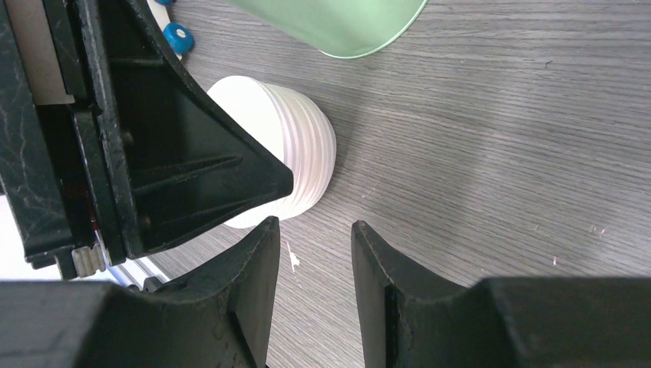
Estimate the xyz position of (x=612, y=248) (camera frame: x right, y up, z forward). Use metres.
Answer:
(0.127, -0.026, 0.144)

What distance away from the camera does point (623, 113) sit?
0.461 ft

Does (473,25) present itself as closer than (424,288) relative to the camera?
No

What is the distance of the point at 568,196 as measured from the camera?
0.500ft

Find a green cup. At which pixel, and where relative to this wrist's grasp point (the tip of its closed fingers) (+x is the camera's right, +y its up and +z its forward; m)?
(338, 23), offset (0.012, 0.105, 0.024)

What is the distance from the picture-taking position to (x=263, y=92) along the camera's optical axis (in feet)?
0.605

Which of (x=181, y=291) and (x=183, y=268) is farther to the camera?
(x=183, y=268)

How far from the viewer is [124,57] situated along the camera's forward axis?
9.8 cm

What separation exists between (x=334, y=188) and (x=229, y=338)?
169 mm

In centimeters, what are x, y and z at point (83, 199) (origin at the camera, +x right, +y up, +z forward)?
(-6.9, -0.3, 9.5)

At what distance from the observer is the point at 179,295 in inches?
2.50

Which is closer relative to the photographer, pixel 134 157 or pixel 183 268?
pixel 134 157

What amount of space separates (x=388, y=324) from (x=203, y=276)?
0.152 ft

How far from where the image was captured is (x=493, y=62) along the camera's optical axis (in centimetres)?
17.0

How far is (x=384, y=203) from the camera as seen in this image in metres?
0.209

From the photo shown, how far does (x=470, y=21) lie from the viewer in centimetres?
17.5

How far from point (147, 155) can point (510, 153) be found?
0.164 meters

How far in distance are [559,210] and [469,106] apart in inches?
2.65
